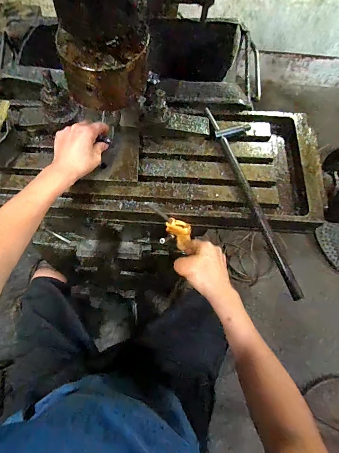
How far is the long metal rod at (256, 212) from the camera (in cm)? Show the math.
Opposite edges: (207, 107), (298, 301)
Real size ≈ 38.0 cm
Size in pixels = √((298 - 207)² + (301 - 107)²) = 214 px
Focal length ≈ 290 px
Depth = focal length × real size / size in pixels = 290 × 38.0 / 214 = 51.5 cm
